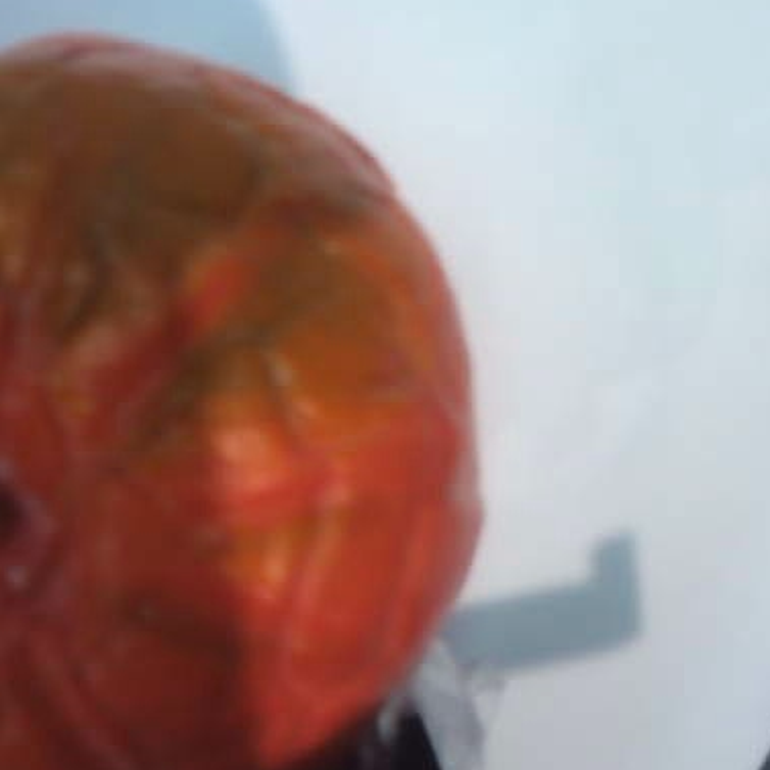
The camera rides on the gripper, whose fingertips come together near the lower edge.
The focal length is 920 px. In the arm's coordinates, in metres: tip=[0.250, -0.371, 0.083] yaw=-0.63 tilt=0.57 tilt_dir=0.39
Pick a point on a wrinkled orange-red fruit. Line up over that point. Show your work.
Wrinkled orange-red fruit: pixel (143, 503)
Spot straight below the gripper: (313, 615)
Error right in the picture ≈ -0.024 m
Error up in the picture ≈ 0.027 m
Picture right, in the arm's axes = (cos(yaw), sin(yaw)) = (cos(-0.63), sin(-0.63)) = (0.808, -0.589)
Picture up, in the arm's axes = (-sin(yaw), cos(yaw)) = (0.589, 0.808)
Move = error right × picture right + error up × picture up = -0.024 × (0.808, -0.589) + 0.027 × (0.589, 0.808) = (-0.003, 0.036) m
Goal = tip + move = (0.250, -0.371) + (-0.003, 0.036) = (0.247, -0.335) m
Distance to move = √((-0.003)² + 0.036²) = 0.036 m
Lined up already (within 0.02 m)? 0.036 ≥ 0.02, so no
